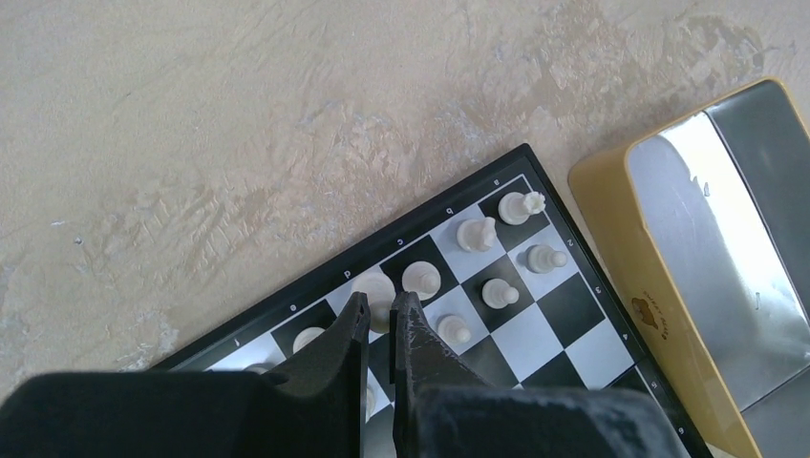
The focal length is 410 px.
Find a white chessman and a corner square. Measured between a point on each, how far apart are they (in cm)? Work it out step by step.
White chessman: at (543, 258), depth ≈ 22.2 cm
Corner square: at (569, 305), depth ≈ 23.0 cm
Difference across the image ≈ 3.2 cm
Depth difference = 23.0 - 22.2 = 0.8 cm
Total distance = √(difference across the image² + depth difference²) = √(3.2² + 0.8²) = 3.3 cm
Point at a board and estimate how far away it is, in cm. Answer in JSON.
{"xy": [558, 341], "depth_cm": 22.7}
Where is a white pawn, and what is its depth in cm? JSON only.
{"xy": [519, 205], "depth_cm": 21.6}
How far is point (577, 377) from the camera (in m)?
0.227
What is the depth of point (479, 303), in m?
0.221
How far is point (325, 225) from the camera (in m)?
0.227
